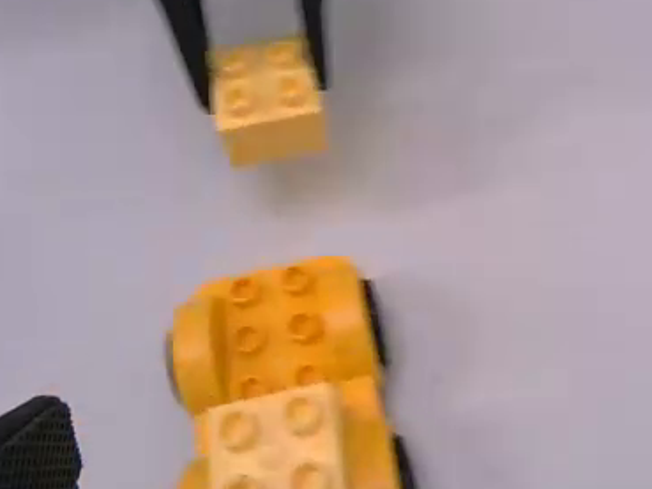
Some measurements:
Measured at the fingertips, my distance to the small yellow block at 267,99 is 5.5 inches.
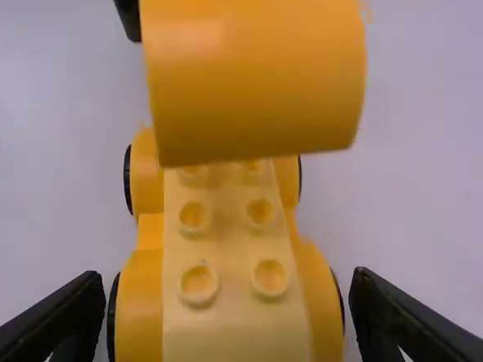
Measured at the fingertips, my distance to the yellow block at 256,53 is 2.8 inches.
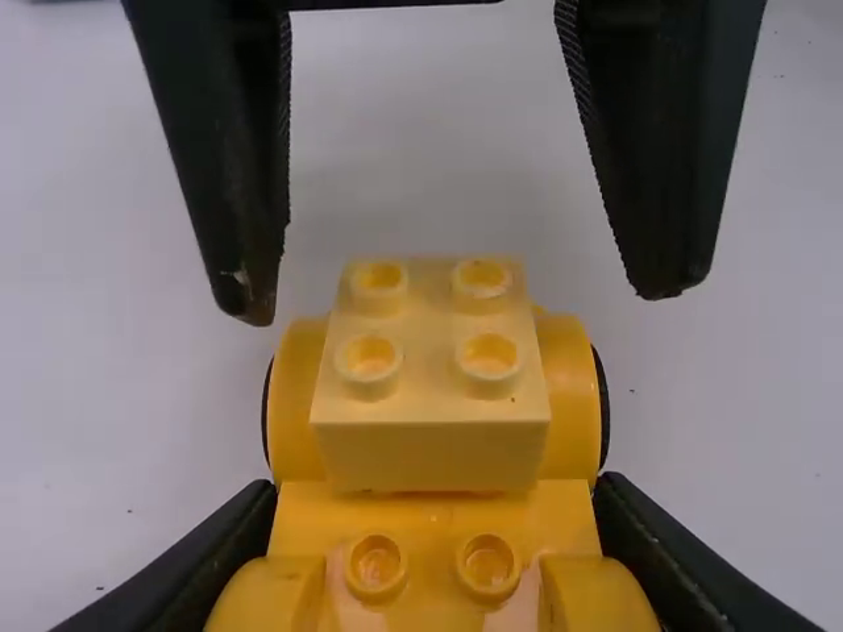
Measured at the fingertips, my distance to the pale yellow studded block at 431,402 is 1.3 inches.
